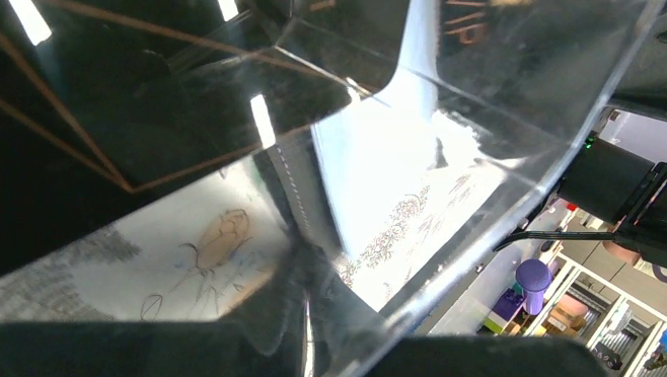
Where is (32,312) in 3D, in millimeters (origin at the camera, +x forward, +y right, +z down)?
(83, -60, 25)

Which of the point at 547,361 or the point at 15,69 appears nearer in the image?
the point at 547,361

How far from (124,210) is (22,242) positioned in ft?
0.061

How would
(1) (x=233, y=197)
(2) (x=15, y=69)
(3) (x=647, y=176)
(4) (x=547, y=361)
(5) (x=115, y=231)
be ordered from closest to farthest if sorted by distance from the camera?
(4) (x=547, y=361)
(2) (x=15, y=69)
(5) (x=115, y=231)
(1) (x=233, y=197)
(3) (x=647, y=176)

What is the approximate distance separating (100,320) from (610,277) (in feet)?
15.812

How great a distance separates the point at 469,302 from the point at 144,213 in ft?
1.548

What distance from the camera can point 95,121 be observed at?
7.2 centimetres

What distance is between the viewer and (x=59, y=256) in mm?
81

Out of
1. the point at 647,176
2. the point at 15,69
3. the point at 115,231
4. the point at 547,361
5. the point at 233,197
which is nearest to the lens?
the point at 547,361

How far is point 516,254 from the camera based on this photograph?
582 millimetres

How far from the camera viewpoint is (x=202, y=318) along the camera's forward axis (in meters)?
0.128

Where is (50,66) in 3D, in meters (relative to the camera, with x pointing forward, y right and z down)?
(0.064, -0.043, -0.018)

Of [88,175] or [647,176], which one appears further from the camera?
[647,176]

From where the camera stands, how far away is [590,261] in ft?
13.712

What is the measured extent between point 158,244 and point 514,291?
2.517 ft

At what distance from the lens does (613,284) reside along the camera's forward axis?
404.5cm

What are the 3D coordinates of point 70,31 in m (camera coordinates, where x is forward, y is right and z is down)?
(0.063, -0.039, -0.023)

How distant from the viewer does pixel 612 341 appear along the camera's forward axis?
3923 millimetres

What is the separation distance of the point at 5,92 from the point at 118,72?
0.016 meters

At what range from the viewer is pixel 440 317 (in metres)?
0.414

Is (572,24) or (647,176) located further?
(647,176)

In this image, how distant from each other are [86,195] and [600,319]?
473.1cm

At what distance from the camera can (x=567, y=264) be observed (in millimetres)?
4104
